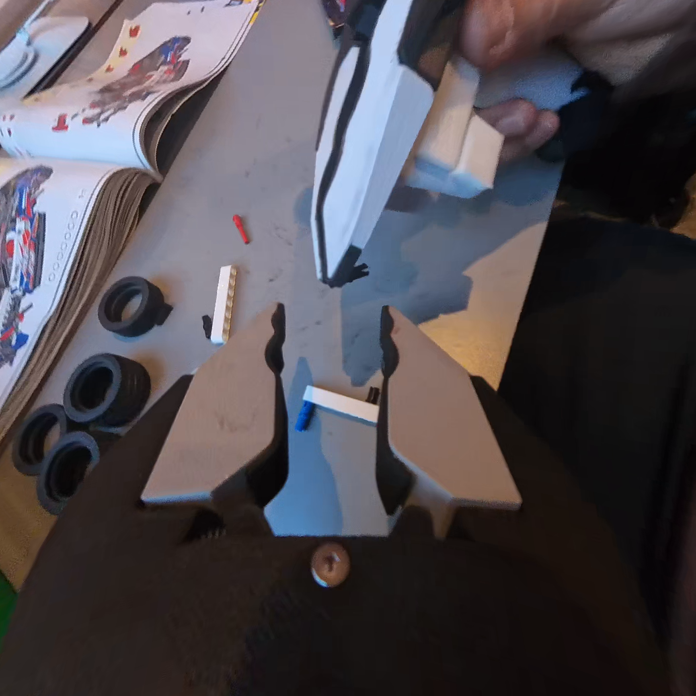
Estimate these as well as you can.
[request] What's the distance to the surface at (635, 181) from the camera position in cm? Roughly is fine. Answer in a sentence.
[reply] The distance from the camera to the surface at (635, 181) is 75 centimeters.
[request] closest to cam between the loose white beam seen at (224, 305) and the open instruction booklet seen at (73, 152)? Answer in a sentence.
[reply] Looking at the loose white beam seen at (224, 305) and the open instruction booklet seen at (73, 152), the camera sits closer to the loose white beam.
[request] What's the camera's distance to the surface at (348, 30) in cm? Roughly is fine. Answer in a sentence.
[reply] The surface at (348, 30) lies at roughly 14 centimeters from the camera.
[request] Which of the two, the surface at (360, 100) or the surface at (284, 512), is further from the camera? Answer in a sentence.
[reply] Out of the surface at (360, 100) and the surface at (284, 512), the one further from the camera is the surface at (284, 512).
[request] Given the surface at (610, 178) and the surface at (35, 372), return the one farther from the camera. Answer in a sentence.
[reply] Of the surface at (610, 178) and the surface at (35, 372), the more remote from the camera is the surface at (610, 178).
